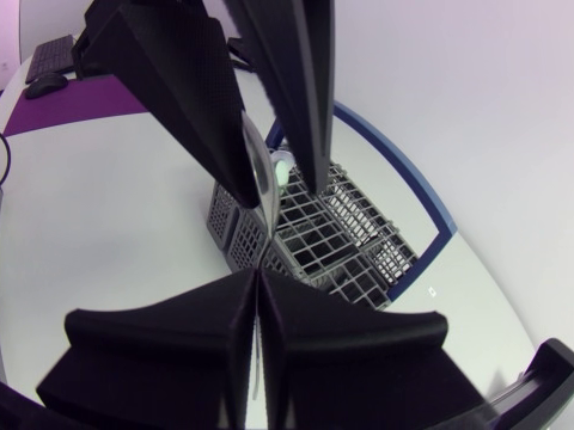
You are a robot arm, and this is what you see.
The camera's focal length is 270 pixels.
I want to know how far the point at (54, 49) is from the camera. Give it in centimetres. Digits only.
54.3
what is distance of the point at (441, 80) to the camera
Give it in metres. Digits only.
0.551
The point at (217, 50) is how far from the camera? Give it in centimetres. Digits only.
8.6
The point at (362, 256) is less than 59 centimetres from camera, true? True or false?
true
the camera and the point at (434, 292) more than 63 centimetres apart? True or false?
false
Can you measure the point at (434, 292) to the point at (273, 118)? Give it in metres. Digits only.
0.528
